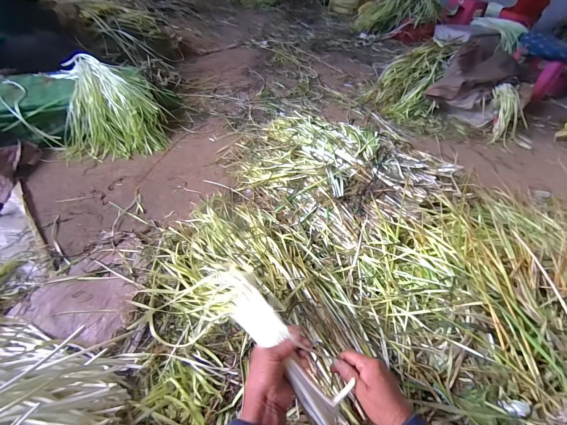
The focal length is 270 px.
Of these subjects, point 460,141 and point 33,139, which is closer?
point 33,139

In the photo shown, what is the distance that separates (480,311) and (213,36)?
251.6 centimetres

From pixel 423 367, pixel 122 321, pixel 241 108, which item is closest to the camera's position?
pixel 423 367

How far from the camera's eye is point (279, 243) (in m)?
0.788

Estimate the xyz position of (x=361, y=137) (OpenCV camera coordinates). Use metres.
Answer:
(0.262, -0.253, 0.893)

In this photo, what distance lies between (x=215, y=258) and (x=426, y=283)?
534 millimetres

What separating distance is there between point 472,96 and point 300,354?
159.8 cm

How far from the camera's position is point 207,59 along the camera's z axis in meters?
1.857

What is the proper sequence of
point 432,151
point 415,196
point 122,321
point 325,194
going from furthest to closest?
point 432,151, point 325,194, point 415,196, point 122,321

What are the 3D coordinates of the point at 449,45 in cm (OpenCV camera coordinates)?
(90.5, -90.9, 144.7)

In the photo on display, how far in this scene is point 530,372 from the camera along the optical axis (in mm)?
436

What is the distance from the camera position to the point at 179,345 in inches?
23.53

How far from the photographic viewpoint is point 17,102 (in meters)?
0.990

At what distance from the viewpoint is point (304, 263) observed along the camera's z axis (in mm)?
747

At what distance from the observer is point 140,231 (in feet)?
2.727

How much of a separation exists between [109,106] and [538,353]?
57.21 inches

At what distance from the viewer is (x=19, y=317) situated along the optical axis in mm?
632

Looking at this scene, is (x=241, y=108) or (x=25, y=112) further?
(x=241, y=108)

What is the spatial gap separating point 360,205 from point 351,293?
0.269 metres

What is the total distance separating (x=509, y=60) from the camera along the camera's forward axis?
4.692 feet

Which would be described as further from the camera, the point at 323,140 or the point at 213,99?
the point at 213,99

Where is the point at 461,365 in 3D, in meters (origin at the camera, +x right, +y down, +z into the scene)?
(0.323, 0.278, 0.481)

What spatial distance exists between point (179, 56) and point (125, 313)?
66.99 inches
